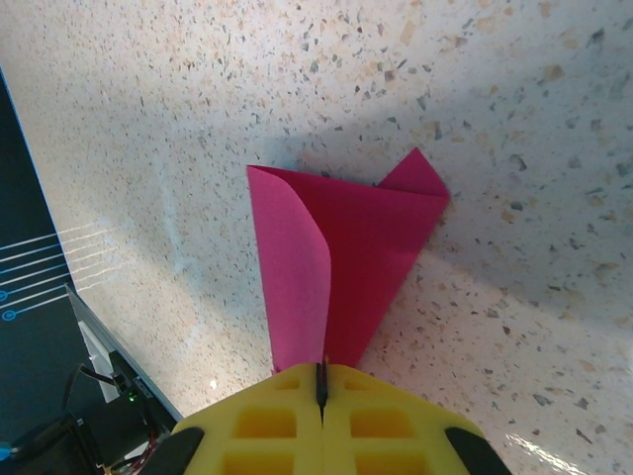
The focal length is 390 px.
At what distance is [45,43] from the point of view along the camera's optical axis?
0.31 m

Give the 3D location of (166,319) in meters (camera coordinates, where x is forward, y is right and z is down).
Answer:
(0.319, -0.125, 0.064)

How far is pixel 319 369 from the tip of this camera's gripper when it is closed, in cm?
1.0

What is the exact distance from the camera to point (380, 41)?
10.5 cm

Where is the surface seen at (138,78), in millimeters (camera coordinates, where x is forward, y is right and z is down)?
(215, -100, -91)

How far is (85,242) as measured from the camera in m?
0.45

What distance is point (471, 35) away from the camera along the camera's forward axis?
3.50 inches

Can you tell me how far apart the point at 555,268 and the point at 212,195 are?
15.7 centimetres

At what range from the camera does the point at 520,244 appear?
0.10m

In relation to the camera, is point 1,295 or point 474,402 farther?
point 1,295

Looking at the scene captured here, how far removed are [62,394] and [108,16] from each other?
738mm

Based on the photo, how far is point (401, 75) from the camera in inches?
4.11

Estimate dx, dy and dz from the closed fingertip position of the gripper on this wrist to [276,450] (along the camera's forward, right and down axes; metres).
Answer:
(-0.035, -0.008, -0.003)

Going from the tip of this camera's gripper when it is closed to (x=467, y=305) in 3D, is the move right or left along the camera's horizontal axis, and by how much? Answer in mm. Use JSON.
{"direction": "right", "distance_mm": 42}

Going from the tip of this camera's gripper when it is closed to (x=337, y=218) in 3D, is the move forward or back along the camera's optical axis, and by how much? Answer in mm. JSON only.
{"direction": "forward", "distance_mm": 23}

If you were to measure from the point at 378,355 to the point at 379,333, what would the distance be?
10 millimetres

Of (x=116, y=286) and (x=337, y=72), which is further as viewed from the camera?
(x=116, y=286)

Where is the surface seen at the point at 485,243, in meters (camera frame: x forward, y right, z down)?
(0.103, 0.045, 0.001)

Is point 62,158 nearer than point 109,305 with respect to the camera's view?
Yes

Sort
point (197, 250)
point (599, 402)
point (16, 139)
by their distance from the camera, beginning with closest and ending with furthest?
1. point (599, 402)
2. point (197, 250)
3. point (16, 139)

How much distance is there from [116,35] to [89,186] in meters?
0.18

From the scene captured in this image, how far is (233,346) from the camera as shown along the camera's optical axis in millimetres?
240

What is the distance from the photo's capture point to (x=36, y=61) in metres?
0.35

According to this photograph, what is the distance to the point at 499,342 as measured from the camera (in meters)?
0.11

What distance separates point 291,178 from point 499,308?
7.4cm

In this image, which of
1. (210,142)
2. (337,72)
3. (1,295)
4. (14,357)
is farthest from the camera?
(14,357)

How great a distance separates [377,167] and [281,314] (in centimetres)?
8.6
